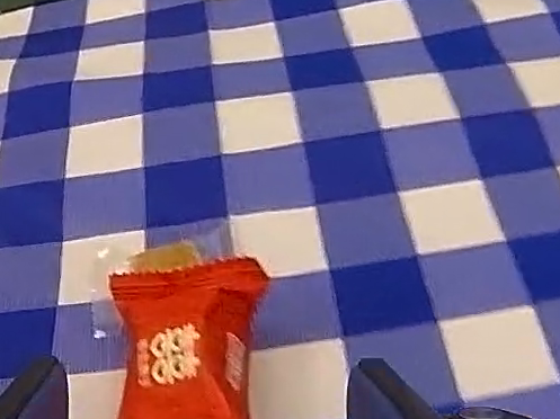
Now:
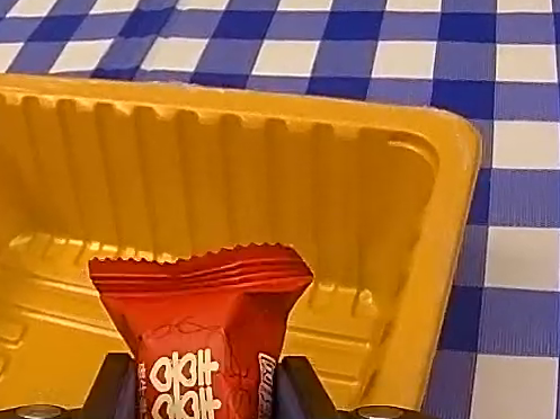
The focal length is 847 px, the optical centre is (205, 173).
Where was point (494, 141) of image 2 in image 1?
out of view
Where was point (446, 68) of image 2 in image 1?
out of view
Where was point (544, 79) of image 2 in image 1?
out of view
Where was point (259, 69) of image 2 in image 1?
out of view
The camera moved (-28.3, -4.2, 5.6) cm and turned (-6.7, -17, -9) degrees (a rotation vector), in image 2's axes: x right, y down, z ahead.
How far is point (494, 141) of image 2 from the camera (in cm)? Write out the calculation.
In image 1: out of view, so can't triangulate
Depth by eye ≈ 33.3 cm
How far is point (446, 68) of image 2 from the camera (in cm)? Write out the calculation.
In image 1: out of view, so can't triangulate
Depth by eye ≈ 37.1 cm
